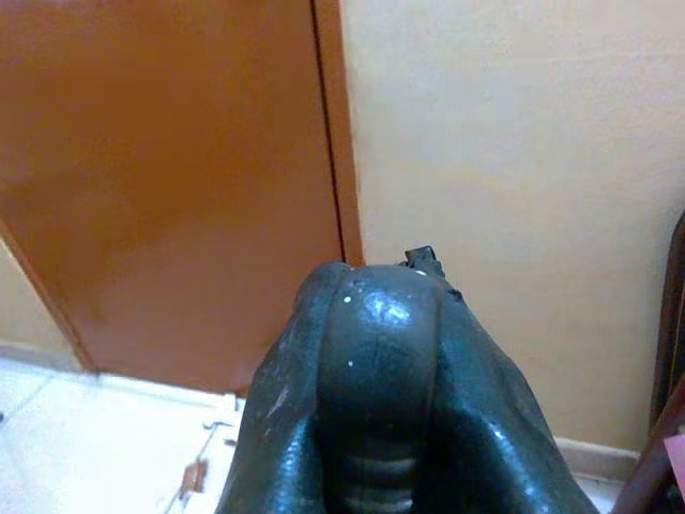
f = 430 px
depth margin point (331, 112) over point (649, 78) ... 4.6 inches
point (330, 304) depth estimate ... 2.6 inches
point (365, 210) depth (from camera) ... 25.8 inches
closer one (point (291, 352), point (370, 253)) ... point (291, 352)
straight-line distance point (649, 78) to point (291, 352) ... 21.7 inches
